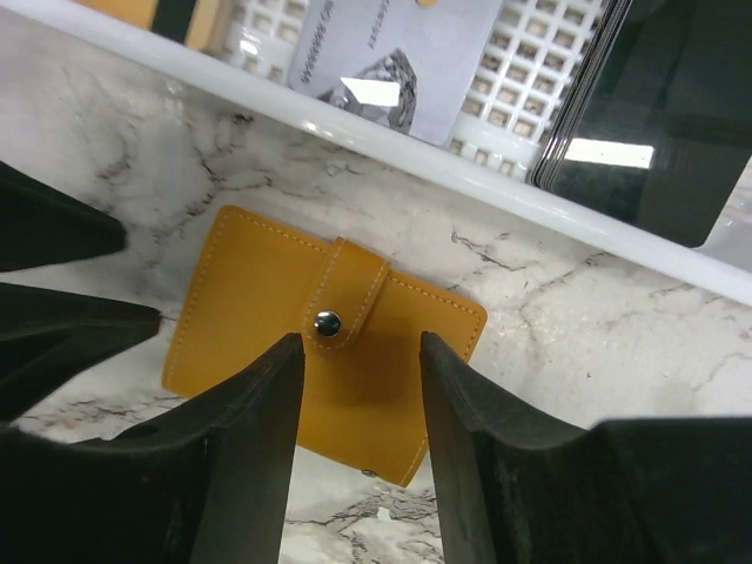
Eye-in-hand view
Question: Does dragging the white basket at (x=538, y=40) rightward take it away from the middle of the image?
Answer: yes

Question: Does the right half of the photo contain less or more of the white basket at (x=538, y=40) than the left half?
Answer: more

